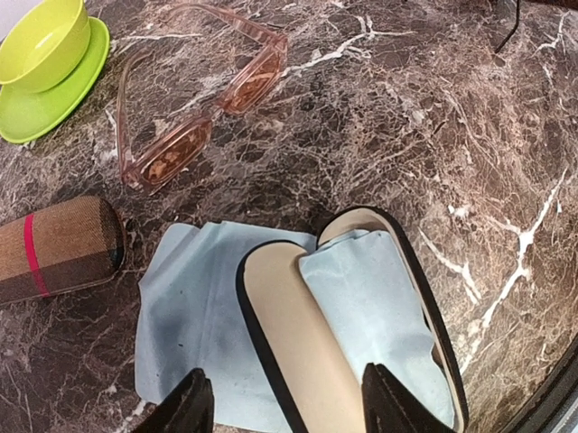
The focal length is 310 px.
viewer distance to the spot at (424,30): 23.6 centimeters
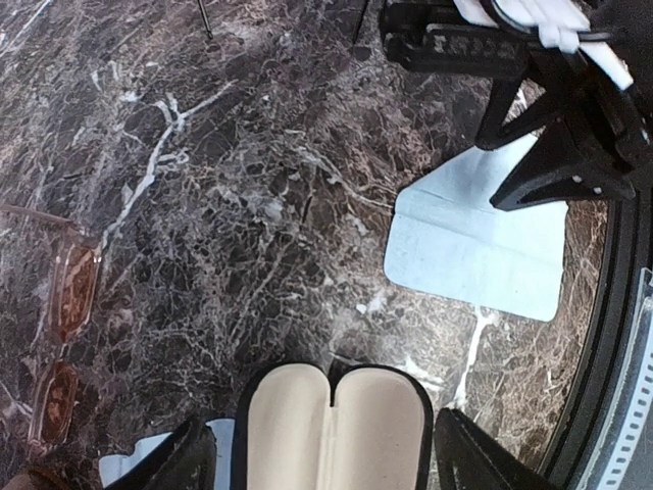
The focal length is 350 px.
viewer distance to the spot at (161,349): 18.4 centimeters
